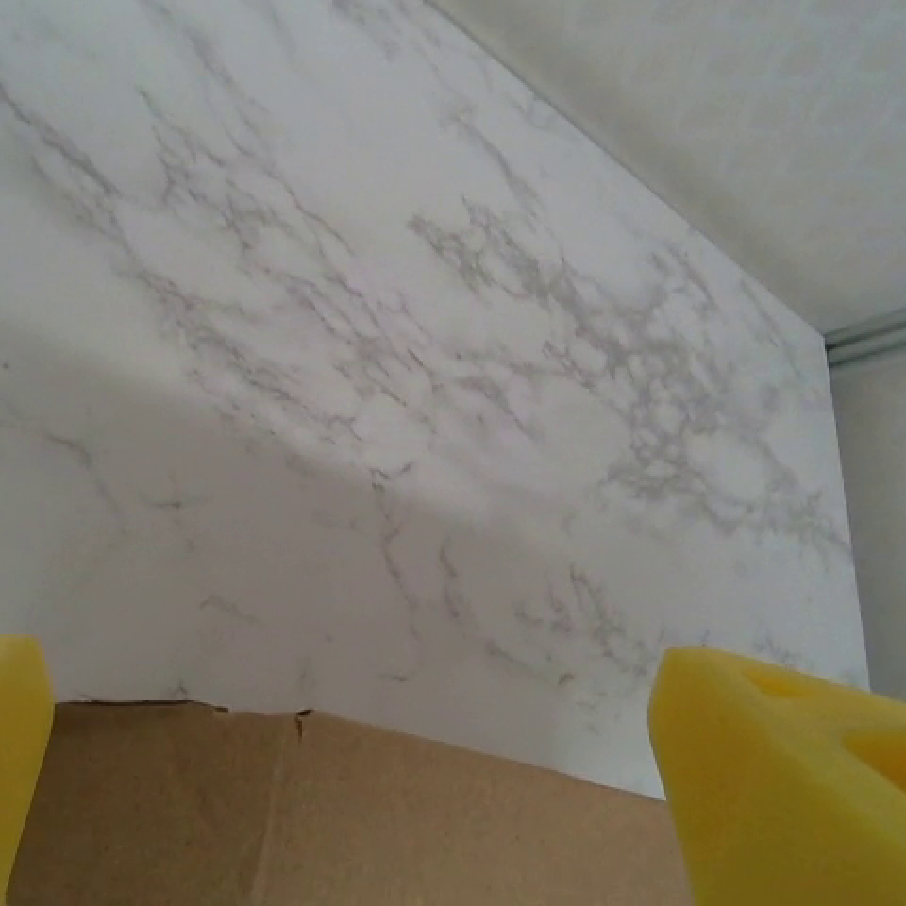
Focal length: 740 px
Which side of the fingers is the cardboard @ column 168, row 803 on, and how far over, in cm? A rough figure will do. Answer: Looks like 6 centimetres to the left.
